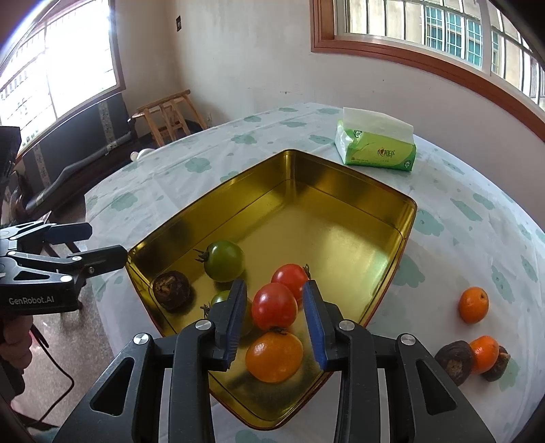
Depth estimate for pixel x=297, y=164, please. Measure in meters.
I'd say 0.264 m.
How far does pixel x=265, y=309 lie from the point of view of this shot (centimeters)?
About 12.6 cm.
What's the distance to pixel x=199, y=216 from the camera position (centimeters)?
It's about 20.2 cm away.
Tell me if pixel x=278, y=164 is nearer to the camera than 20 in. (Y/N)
Y.
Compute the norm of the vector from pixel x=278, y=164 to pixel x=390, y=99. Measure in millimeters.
Around 704 mm, point to point.
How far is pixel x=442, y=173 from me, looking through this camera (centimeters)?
The camera is 31.4 cm from pixel x=442, y=173.
